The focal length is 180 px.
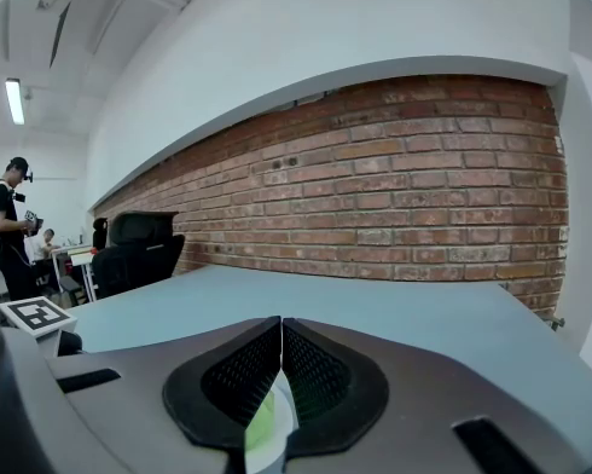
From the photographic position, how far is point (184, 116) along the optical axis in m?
0.681

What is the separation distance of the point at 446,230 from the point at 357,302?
34.8cm

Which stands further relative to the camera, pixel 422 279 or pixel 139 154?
pixel 139 154

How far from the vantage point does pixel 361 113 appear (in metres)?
0.516

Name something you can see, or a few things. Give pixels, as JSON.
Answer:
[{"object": "person", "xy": [11, 226]}]

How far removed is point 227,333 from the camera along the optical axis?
0.086 metres

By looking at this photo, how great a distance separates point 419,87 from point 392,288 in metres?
0.642

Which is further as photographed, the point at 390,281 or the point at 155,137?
the point at 155,137

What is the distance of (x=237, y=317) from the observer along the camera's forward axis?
41.8 centimetres

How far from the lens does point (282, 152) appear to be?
0.654 m

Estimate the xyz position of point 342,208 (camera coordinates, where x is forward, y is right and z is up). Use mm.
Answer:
(595, 155, 93)

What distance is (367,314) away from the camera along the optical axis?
0.400 meters

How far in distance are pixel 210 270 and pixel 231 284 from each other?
240 millimetres

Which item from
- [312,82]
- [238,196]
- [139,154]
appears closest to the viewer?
[312,82]

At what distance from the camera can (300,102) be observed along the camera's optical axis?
583mm

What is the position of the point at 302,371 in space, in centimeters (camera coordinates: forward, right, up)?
(8.6, 0.4, -7.2)

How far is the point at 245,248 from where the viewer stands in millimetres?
785

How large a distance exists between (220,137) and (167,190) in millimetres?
570
